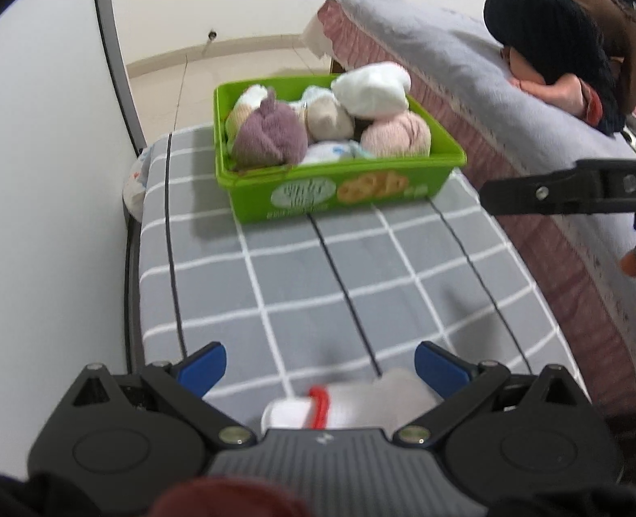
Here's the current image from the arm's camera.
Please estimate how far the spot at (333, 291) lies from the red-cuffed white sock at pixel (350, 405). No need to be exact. The red-cuffed white sock at pixel (350, 405) lies at a distance from the spot at (333, 291) of about 11 cm.
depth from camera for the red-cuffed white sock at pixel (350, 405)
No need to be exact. The photo places the red-cuffed white sock at pixel (350, 405) at a depth of 15 cm.
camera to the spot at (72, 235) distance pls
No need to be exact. The estimated depth of the spot at (72, 235) from the camera is 30 cm.
